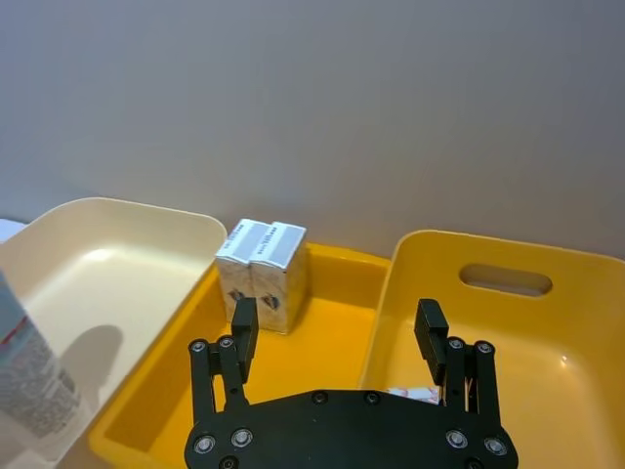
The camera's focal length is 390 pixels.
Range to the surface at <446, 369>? approx. 14.0 cm
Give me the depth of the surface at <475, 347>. approx. 14.5 cm
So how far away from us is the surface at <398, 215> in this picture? approx. 36.3 cm
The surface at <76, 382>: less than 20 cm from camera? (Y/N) N
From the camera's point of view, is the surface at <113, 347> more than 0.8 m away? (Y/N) N
